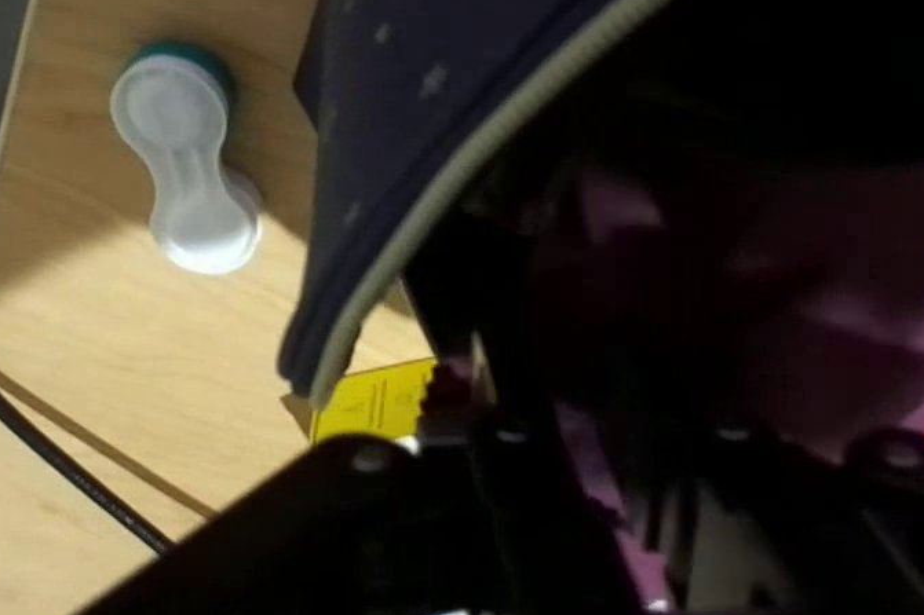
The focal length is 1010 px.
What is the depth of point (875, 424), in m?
0.143
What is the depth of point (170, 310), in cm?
31.6
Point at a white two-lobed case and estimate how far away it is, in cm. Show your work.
Pixel: (186, 168)
Edges: (157, 43), (213, 276)
Apparent span = sqrt((213 - 157)^2 + (276 - 43)^2) = 240 px
True span: about 6.6 cm
Depth = focal length * true span / apparent span = 1010 * 6.6 / 240 = 27.8 cm
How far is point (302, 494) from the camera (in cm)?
11.2
